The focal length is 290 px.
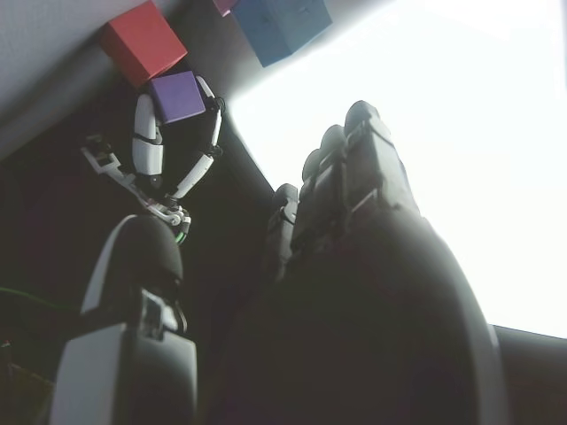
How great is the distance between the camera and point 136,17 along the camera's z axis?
327 mm
